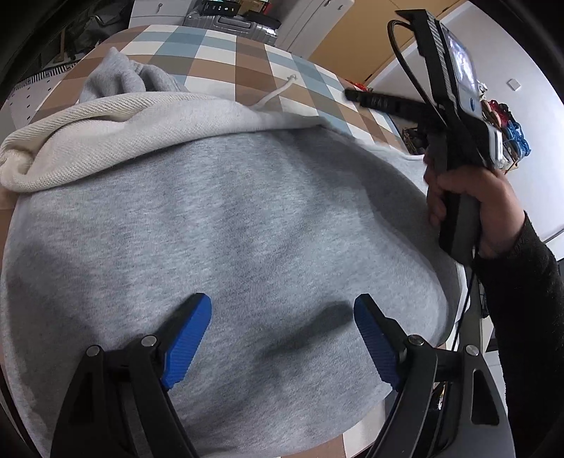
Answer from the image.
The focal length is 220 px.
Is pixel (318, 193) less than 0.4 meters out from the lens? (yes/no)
yes
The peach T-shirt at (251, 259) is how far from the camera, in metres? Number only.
not in frame
